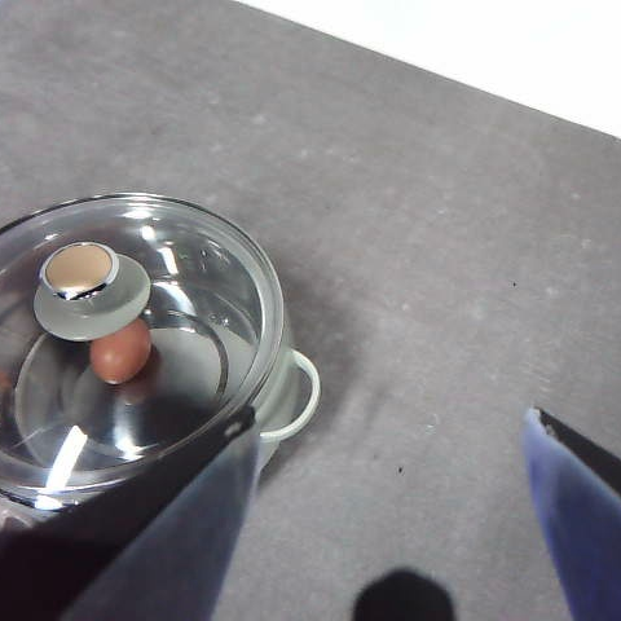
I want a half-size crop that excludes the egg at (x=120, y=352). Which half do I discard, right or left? left
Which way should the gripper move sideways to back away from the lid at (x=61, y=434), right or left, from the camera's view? right
